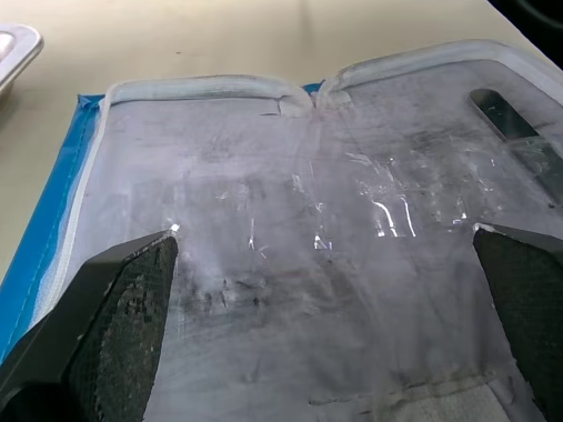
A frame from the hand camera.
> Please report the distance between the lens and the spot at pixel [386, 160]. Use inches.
approx. 5.3 inches
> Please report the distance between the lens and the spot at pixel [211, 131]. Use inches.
approx. 6.1 inches
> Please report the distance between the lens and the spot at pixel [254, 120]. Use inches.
approx. 6.2 inches
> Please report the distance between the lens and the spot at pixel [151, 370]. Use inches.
approx. 3.3 inches
